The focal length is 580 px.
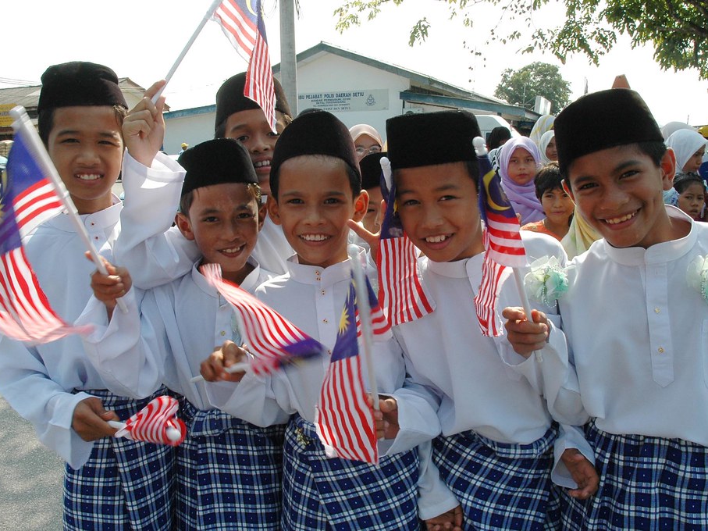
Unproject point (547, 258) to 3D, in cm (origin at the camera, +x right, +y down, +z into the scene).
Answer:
(74, -3, 220)

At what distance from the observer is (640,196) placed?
1975 millimetres

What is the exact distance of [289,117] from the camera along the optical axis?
3419 mm

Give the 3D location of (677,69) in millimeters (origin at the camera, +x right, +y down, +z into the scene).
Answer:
(6034, -3657, 10656)

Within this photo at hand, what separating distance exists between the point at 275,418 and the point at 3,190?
1229 millimetres

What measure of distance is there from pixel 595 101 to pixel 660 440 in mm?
1197

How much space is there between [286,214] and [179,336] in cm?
67

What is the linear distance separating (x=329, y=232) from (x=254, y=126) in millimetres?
1156

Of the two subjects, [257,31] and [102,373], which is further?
[257,31]

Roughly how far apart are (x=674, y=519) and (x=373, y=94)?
20.8m

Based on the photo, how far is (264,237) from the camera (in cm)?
290

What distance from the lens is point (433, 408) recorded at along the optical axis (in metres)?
2.14

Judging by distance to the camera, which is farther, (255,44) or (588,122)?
(255,44)

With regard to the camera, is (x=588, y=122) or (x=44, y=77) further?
(x=44, y=77)

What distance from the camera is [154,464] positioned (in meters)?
2.33

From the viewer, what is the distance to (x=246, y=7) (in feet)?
9.38

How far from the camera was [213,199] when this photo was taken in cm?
241

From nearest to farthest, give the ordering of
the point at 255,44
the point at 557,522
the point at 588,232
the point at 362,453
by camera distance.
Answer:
the point at 362,453, the point at 557,522, the point at 255,44, the point at 588,232

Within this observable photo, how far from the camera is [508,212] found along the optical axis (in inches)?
72.9

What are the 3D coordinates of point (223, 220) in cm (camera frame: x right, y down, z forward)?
(-54, -18, 240)

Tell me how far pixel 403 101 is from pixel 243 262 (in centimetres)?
1956

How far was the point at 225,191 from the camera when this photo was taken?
243cm

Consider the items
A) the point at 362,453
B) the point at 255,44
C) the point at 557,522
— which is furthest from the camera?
the point at 255,44
